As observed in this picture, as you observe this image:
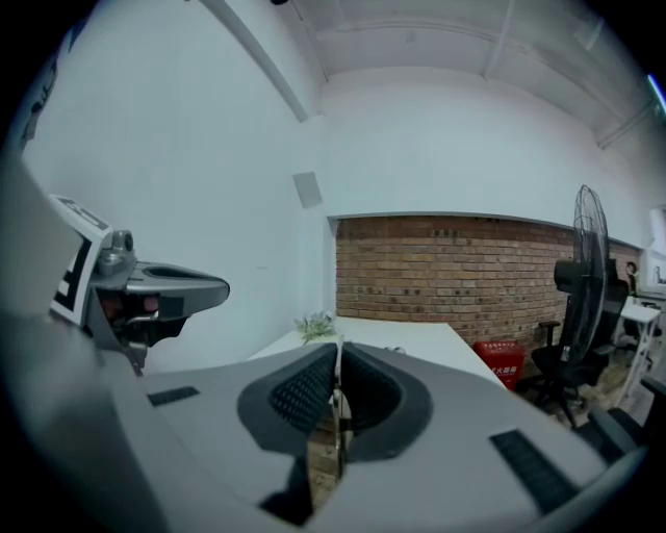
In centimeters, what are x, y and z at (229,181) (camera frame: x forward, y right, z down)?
(49.3, -40.9, -31.9)

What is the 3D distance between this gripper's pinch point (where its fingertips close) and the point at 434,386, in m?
0.07

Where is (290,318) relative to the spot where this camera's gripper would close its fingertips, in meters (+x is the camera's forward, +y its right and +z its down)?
(0.782, -0.263, 0.265)

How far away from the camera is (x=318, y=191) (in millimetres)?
932

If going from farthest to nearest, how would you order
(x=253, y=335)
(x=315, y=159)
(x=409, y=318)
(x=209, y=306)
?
1. (x=409, y=318)
2. (x=315, y=159)
3. (x=253, y=335)
4. (x=209, y=306)

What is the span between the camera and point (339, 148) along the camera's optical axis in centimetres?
101.5

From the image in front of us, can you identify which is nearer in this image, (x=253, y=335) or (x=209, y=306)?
(x=209, y=306)

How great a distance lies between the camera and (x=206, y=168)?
39.5cm

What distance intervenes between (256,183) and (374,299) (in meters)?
0.99

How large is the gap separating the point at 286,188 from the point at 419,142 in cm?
97.2

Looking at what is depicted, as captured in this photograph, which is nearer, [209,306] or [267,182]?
[209,306]

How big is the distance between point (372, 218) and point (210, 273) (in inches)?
40.10

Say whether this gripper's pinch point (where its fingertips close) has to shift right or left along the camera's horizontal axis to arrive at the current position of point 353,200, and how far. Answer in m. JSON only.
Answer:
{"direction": "right", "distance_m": 0.120}

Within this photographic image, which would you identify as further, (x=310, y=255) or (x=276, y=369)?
(x=310, y=255)

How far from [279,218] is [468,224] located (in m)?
1.25

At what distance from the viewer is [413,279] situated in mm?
1010

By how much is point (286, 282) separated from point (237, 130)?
30.87 inches

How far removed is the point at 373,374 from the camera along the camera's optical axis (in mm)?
70

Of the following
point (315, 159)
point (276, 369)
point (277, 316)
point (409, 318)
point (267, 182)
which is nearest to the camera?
point (276, 369)

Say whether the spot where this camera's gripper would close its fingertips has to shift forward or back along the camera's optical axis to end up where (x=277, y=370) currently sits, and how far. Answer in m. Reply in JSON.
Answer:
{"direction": "back", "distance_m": 0.042}

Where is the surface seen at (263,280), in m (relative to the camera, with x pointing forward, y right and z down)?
(0.697, -0.340, 0.074)

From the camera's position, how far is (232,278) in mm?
535

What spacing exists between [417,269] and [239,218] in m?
1.07

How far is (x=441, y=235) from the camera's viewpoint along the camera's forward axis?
3.152ft

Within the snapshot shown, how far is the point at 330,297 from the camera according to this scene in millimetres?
1091

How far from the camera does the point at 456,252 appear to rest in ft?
3.04

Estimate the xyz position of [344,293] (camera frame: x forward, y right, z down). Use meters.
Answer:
(1.145, 0.065, 0.209)
